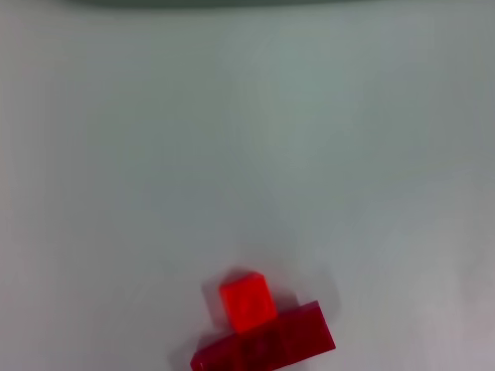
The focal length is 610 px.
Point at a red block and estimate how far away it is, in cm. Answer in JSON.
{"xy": [250, 306], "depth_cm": 21.1}
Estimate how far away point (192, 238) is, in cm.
21.7
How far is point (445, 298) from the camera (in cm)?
23.5
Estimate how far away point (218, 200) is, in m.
0.220
